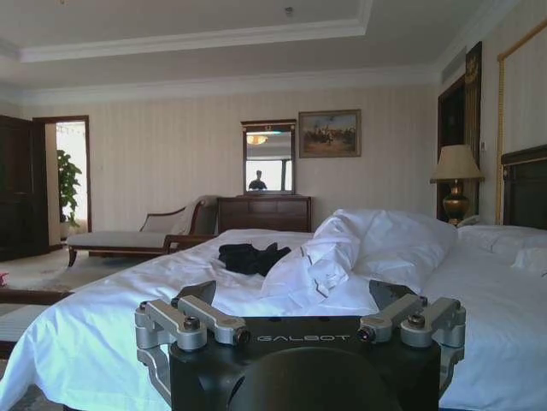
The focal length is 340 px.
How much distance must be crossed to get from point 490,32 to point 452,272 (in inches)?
98.80

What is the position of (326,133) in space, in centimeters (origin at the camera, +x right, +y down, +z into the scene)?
(68.2, -99.6, 436.4)

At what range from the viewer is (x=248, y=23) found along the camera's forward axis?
10.924ft

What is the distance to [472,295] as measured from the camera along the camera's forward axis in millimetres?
1062

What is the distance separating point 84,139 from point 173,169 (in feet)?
5.341

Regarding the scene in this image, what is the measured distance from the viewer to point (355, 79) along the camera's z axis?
14.056ft

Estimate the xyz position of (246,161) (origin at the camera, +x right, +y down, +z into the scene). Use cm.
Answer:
(-37.0, -65.0, 450.8)

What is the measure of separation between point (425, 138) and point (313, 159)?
141.6cm

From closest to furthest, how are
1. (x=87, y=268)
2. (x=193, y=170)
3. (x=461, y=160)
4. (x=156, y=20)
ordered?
(x=461, y=160) → (x=156, y=20) → (x=87, y=268) → (x=193, y=170)

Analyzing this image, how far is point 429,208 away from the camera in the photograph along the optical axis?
4.210 meters

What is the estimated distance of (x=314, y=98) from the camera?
437.7 centimetres

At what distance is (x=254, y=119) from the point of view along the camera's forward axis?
451.1 centimetres

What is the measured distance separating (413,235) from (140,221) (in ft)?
14.118

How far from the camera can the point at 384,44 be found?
11.648ft

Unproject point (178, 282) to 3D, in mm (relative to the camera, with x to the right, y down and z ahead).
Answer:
(-308, 234, 1078)

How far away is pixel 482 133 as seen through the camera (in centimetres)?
294.3

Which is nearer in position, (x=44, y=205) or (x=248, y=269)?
(x=248, y=269)

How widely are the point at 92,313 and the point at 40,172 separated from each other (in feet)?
16.918

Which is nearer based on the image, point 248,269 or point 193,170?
point 248,269

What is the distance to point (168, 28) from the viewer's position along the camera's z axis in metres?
3.409

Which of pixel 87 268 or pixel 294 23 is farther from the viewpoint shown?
pixel 87 268

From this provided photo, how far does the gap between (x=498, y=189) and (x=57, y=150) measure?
591.8 centimetres

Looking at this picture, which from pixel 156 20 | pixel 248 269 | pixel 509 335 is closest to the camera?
pixel 509 335
